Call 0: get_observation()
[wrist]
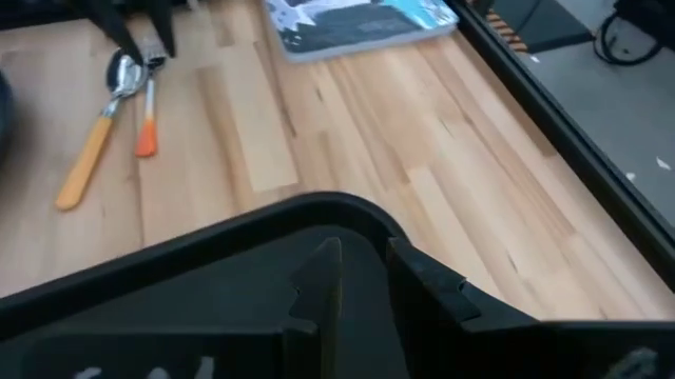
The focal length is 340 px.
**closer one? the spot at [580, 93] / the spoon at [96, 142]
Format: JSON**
{"value": "spoon at [96, 142]"}

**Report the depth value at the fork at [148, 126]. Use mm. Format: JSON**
{"value_mm": 331}

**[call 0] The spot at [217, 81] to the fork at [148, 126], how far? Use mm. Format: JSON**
{"value_mm": 87}

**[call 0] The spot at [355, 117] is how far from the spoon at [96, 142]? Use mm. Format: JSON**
{"value_mm": 247}

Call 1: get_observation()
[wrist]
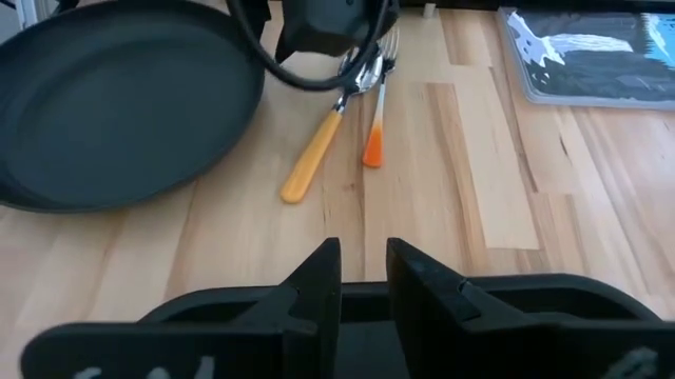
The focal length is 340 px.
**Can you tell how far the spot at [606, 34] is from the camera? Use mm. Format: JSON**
{"value_mm": 382}

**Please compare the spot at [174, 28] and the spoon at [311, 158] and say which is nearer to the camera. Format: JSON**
{"value": "spoon at [311, 158]"}

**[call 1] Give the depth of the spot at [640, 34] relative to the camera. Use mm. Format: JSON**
{"value_mm": 383}

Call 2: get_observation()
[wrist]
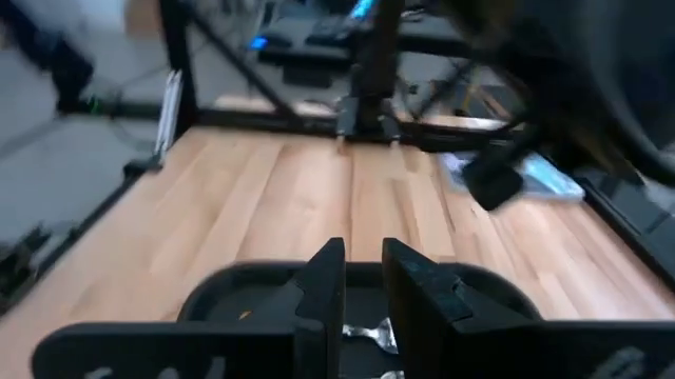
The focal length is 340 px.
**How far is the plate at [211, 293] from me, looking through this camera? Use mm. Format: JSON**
{"value_mm": 342}

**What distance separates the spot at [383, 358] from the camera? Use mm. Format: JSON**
{"value_mm": 317}

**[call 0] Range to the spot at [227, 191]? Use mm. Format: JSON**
{"value_mm": 300}

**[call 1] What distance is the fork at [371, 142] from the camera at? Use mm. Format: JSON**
{"value_mm": 302}

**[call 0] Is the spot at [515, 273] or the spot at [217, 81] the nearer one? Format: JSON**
{"value": "spot at [515, 273]"}

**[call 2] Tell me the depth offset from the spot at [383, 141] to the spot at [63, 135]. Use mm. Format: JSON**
{"value_mm": 1588}

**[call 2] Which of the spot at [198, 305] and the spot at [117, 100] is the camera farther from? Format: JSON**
{"value": "spot at [117, 100]"}

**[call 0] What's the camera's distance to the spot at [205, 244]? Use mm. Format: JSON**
{"value_mm": 258}

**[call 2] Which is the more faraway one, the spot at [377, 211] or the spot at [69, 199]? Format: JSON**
{"value": "spot at [69, 199]"}

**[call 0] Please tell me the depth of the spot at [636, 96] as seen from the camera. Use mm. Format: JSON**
{"value_mm": 1594}

